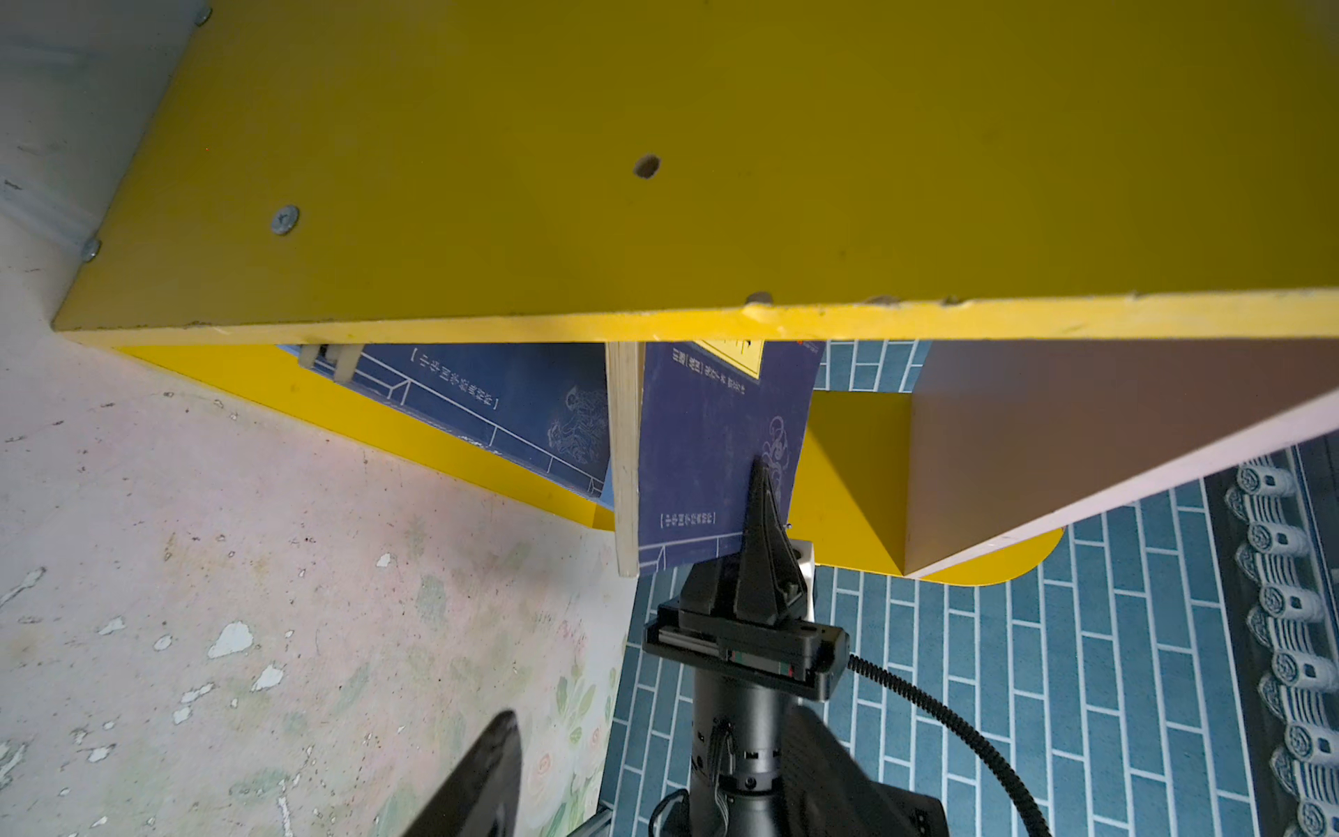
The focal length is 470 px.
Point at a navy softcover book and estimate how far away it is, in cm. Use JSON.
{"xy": [722, 416], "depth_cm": 19.9}
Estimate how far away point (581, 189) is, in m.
0.117
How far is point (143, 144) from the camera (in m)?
0.220
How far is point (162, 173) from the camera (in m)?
0.205
